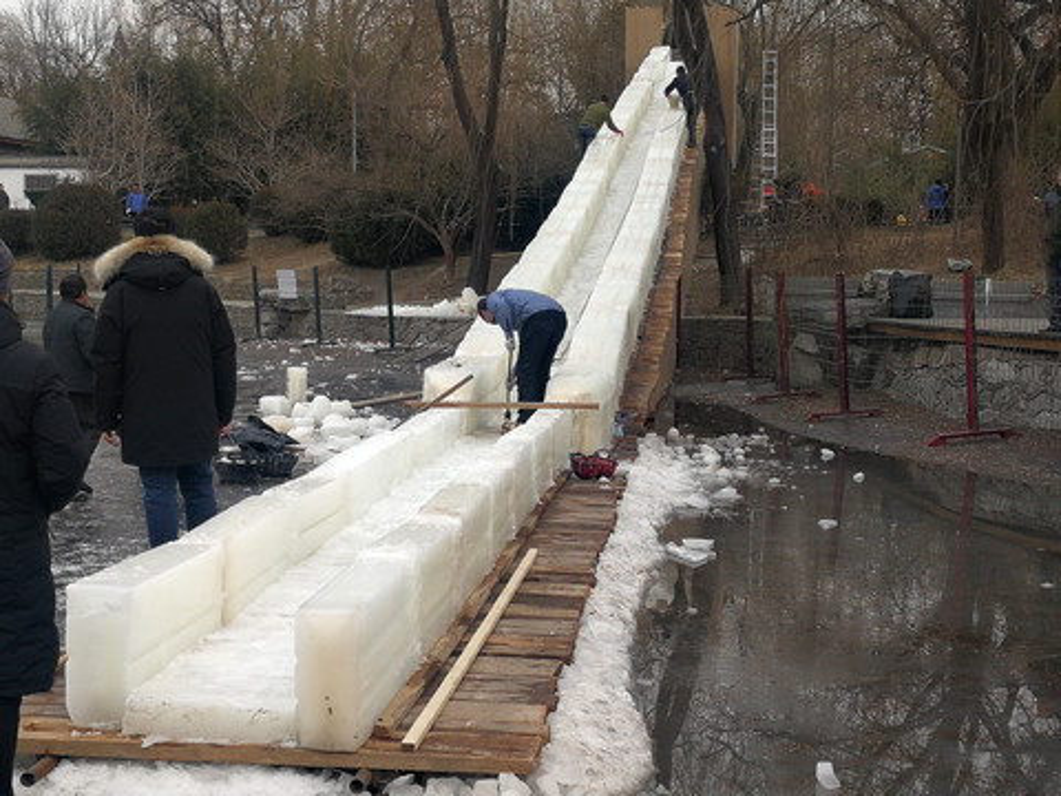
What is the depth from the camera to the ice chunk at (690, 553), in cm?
921.1
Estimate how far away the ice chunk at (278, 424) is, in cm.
1397.7
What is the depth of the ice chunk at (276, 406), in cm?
1482.8
